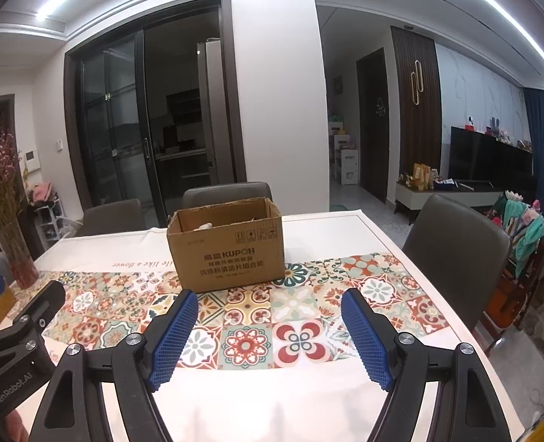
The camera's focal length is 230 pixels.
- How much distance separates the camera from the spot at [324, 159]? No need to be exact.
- Maybe 62 inches.
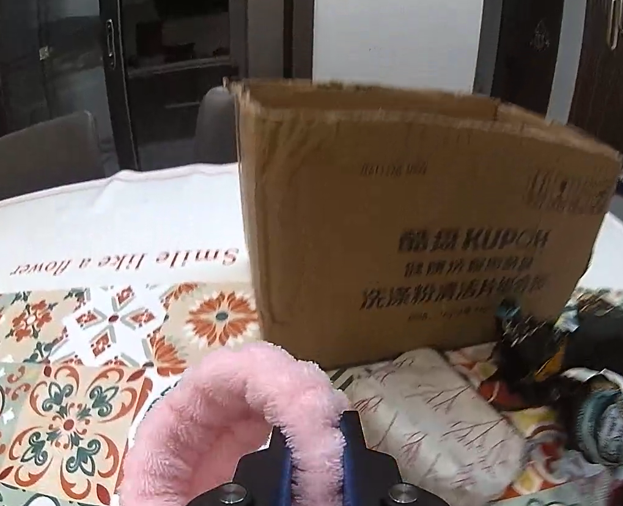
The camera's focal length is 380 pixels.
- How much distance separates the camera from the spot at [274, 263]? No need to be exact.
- Maybe 7 inches.
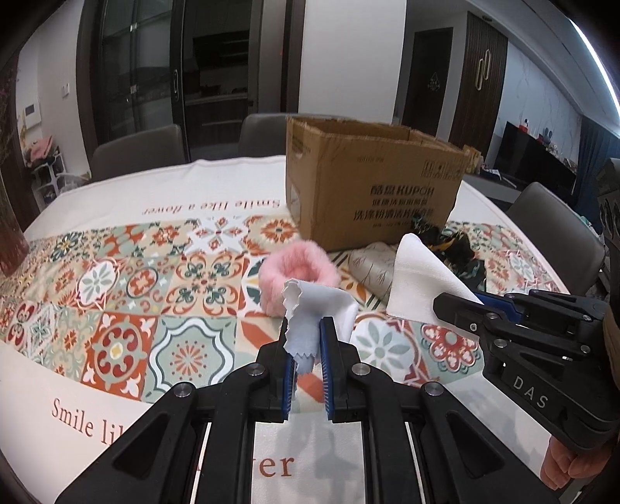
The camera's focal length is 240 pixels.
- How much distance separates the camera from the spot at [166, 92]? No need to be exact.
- Maybe 81 inches.
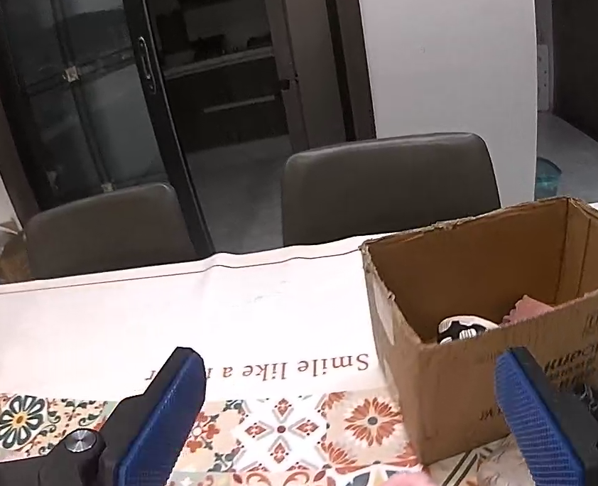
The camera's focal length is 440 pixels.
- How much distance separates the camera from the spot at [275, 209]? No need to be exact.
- Maybe 98 inches.
